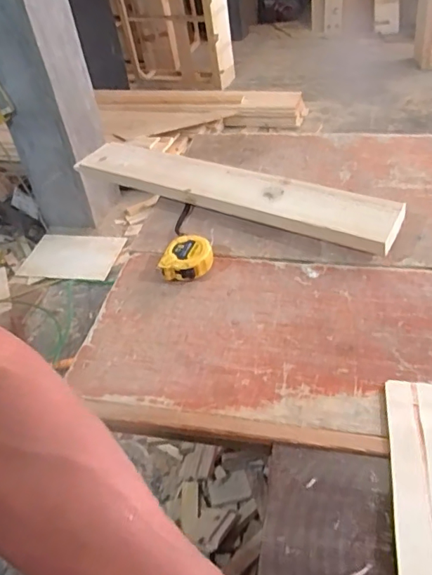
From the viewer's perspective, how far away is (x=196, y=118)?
252.6cm

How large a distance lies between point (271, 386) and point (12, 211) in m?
1.992

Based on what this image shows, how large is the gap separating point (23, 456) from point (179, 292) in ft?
1.241

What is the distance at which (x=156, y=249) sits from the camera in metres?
0.747

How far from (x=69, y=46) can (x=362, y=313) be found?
1.658 meters

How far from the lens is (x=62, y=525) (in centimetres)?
30.1

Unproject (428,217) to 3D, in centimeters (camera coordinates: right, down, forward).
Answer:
(32.3, -11.0, 71.1)

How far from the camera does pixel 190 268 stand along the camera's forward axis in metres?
0.657

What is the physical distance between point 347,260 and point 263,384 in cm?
22.9

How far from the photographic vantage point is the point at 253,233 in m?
0.738

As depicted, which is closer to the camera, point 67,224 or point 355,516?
point 355,516

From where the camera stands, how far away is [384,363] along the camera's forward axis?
1.798ft

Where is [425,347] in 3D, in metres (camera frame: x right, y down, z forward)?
(0.236, 0.063, 0.554)

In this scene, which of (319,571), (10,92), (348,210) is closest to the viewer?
(319,571)

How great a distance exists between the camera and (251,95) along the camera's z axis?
2503 millimetres

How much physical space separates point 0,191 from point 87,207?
1.847 feet

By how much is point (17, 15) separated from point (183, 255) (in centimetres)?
131.3

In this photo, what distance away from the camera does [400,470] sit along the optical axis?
18.33 inches

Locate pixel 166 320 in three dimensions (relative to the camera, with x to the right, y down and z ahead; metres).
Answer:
(-0.061, 0.035, 0.628)

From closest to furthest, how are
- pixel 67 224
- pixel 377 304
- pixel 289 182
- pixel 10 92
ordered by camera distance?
pixel 377 304
pixel 289 182
pixel 10 92
pixel 67 224

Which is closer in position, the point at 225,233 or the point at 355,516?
the point at 355,516

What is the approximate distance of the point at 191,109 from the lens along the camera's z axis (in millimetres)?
2609

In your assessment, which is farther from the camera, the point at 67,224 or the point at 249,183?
the point at 67,224
